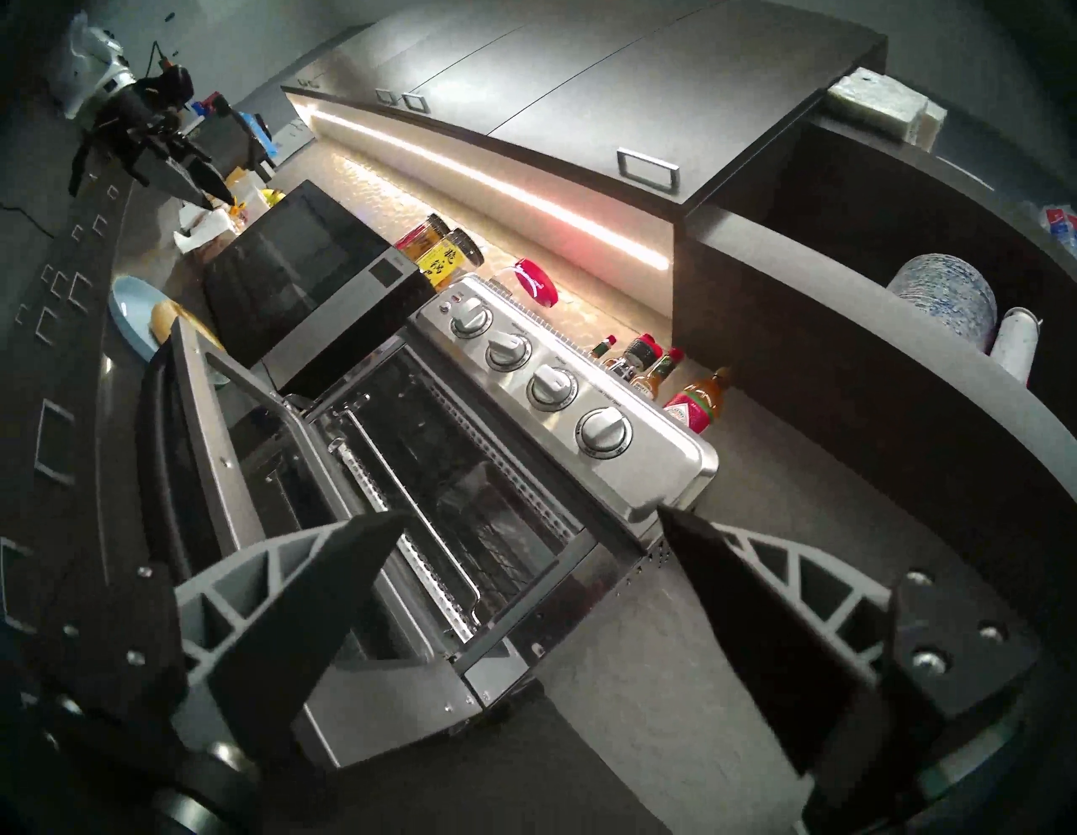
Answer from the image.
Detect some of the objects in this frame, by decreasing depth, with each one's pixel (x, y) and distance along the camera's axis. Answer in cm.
yellow label jar: [457, 251]; 84.9 cm
dark wall cabinet: [651, 105]; 65.9 cm
black microwave: [308, 290]; 58.8 cm
bread: [164, 313]; 41.1 cm
silver toaster oven: [532, 479]; 38.1 cm

